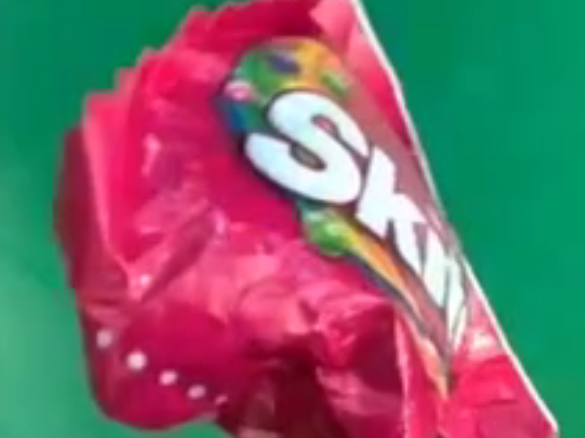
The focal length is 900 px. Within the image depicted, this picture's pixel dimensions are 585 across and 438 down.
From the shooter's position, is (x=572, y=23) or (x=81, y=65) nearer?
(x=81, y=65)

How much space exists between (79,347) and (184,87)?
9.6 centimetres

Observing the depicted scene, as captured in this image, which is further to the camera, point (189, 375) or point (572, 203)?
point (572, 203)

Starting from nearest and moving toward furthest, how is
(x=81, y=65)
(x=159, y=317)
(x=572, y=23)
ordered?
1. (x=159, y=317)
2. (x=81, y=65)
3. (x=572, y=23)

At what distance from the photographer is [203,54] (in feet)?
0.287

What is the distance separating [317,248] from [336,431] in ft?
0.054

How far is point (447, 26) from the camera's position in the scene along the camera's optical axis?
0.580 ft

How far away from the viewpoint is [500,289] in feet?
0.616

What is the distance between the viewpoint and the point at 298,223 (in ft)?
0.268

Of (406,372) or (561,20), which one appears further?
(561,20)

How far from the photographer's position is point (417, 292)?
86 millimetres

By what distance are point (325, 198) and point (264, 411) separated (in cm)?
2.0

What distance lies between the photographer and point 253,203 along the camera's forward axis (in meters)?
0.082

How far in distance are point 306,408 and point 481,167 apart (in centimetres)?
11.4

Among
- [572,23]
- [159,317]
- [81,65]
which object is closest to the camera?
[159,317]

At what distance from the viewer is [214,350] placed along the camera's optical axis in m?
0.076

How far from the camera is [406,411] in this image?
0.252 feet

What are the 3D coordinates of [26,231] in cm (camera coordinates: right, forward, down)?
(-4.8, 16.4, 0.3)

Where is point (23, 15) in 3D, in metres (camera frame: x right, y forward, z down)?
(-0.046, 0.159, -0.035)

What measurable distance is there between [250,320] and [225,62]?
0.026 metres

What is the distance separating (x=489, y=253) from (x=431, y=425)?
0.361 feet

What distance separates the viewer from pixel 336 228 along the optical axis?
3.26 inches

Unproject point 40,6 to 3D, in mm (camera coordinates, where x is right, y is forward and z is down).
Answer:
(-44, 159, -36)
